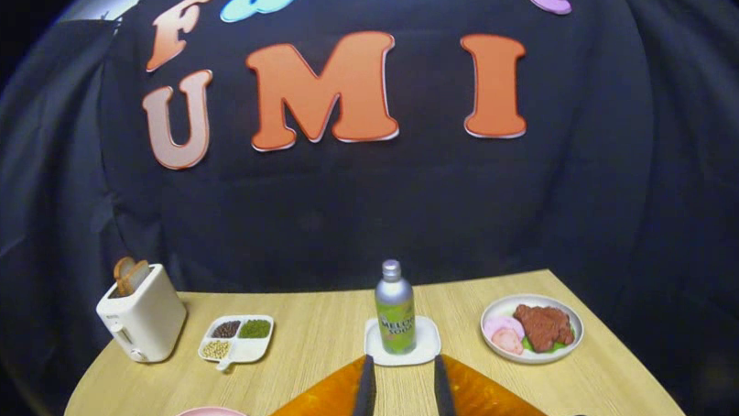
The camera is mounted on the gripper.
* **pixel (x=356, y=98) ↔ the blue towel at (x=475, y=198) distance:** Not found.
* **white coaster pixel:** (x=428, y=344)
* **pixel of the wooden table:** (x=323, y=352)
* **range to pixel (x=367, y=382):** 107 mm.
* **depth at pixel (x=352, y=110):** 653 mm.
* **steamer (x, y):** Not in the image.
